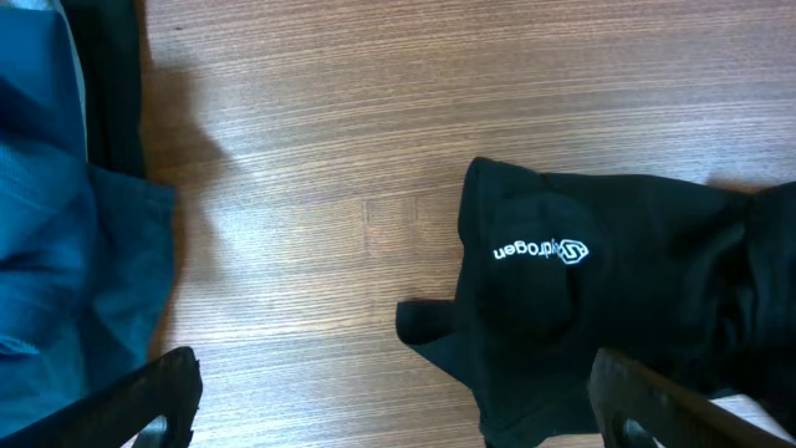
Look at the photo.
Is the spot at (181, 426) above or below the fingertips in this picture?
below

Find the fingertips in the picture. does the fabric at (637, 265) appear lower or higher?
higher

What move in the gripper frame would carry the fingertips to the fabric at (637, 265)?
right: 171 millimeters, then down: 80 millimeters, then forward: 174 millimeters

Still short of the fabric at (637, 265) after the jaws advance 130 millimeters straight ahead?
yep

